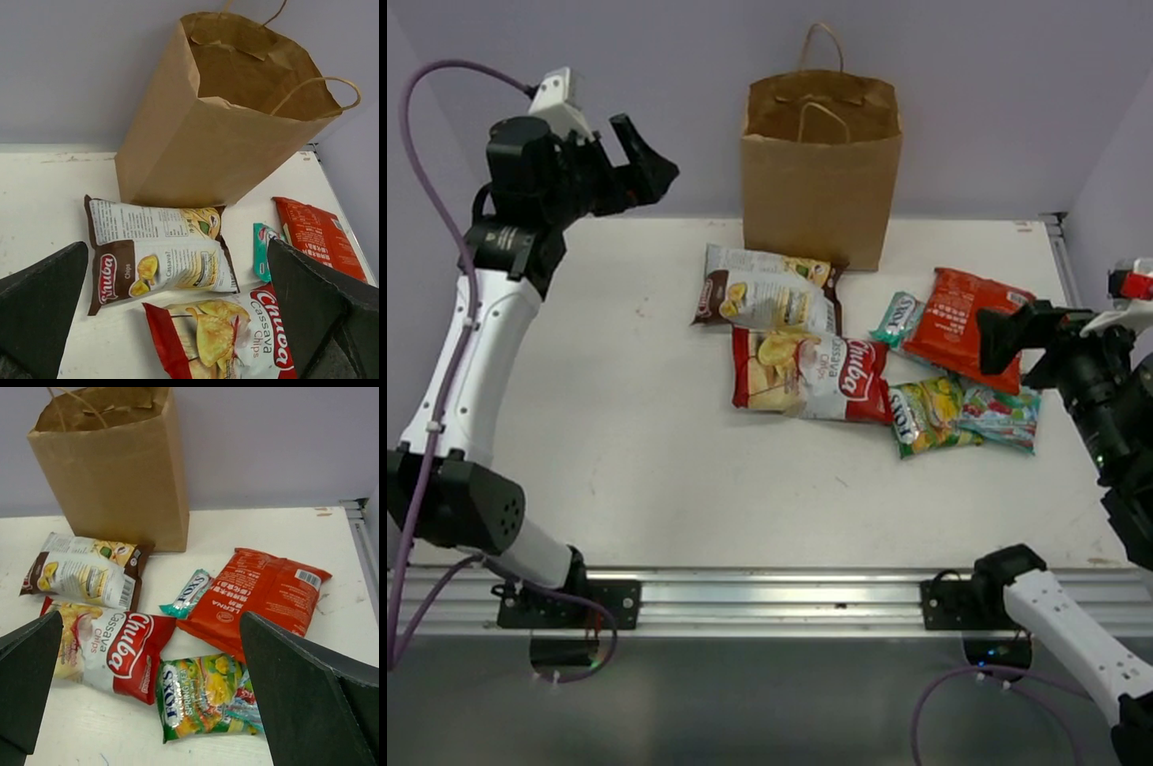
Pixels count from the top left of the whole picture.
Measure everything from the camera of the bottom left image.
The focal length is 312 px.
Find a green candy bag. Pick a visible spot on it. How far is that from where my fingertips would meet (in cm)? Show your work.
Where the fingertips would meet: at (150, 618), depth ≈ 14.9 cm
Green candy bag: at (210, 694), depth ≈ 48.5 cm
Ahead = object depth - fingertip depth = 48.5 - 14.9 = 33.6 cm
Right of the fingertips ≈ 9.1 cm
Down from the fingertips ≈ 15.9 cm
Distance = sqrt(ahead^2 + right^2 + down^2) = sqrt(33.6^2 + 9.1^2 + 15.9^2) = 38.3 cm
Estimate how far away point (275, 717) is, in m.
0.108
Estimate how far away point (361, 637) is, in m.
0.526
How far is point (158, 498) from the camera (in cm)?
58.5
